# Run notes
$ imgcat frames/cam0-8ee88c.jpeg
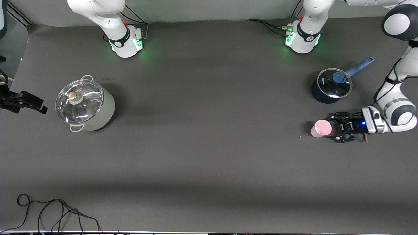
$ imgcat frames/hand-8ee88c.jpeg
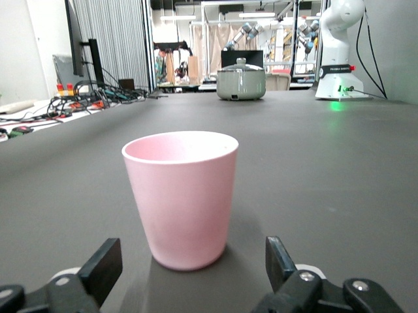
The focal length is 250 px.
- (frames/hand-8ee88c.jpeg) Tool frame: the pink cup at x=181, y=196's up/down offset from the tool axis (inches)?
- up by 1.7 in
